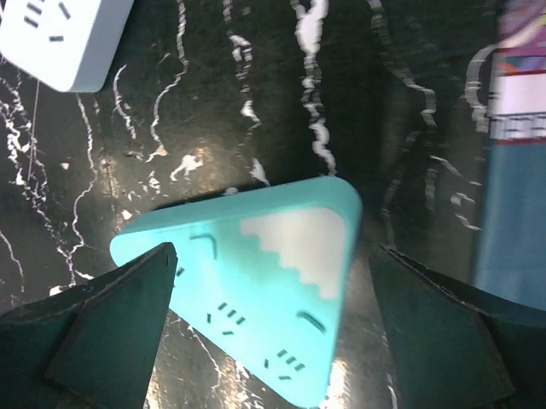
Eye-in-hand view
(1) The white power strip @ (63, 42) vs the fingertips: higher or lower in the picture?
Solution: higher
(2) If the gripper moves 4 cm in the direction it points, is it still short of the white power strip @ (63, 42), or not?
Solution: yep
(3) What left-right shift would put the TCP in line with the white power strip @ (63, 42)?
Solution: 4.0 in left
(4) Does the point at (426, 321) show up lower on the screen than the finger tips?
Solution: yep
